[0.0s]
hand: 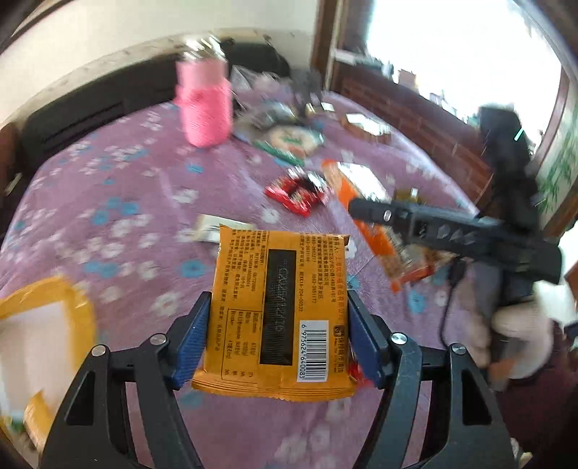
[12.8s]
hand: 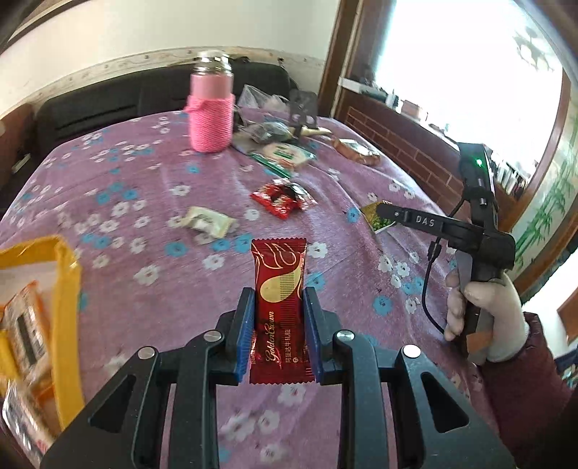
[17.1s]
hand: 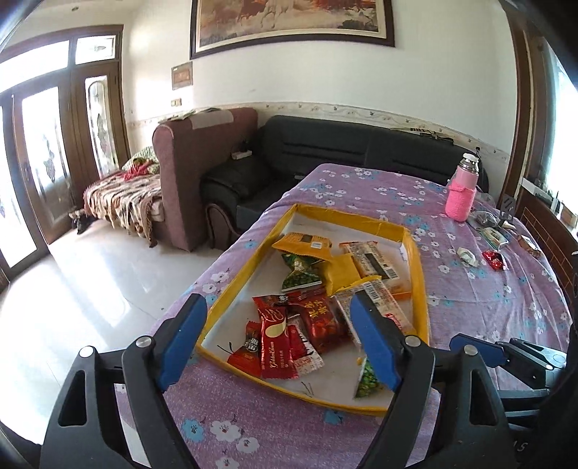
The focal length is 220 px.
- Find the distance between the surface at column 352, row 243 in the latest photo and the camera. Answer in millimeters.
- 353mm
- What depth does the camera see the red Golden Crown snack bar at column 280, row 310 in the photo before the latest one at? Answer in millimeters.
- 112mm
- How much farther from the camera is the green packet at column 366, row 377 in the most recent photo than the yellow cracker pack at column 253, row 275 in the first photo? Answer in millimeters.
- 59mm
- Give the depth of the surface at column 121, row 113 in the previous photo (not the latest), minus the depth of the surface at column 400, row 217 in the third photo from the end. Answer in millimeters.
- 802mm
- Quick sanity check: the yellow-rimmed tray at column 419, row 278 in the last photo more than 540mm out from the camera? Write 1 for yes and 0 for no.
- 0
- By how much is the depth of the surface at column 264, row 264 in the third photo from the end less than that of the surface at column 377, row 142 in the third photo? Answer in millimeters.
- 1286mm
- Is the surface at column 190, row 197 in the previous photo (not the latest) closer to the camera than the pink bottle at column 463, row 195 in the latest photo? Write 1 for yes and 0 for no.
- 1
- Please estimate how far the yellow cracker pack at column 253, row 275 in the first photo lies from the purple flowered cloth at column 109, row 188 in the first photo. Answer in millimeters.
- 300mm
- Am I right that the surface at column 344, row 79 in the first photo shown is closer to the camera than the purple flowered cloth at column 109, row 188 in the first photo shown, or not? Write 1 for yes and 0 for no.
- 0
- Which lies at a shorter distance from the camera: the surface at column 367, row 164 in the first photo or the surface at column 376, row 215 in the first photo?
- the surface at column 376, row 215 in the first photo
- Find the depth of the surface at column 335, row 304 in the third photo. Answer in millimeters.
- 241mm
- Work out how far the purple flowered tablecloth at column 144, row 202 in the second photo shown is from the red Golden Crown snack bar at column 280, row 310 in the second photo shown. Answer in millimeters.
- 237mm
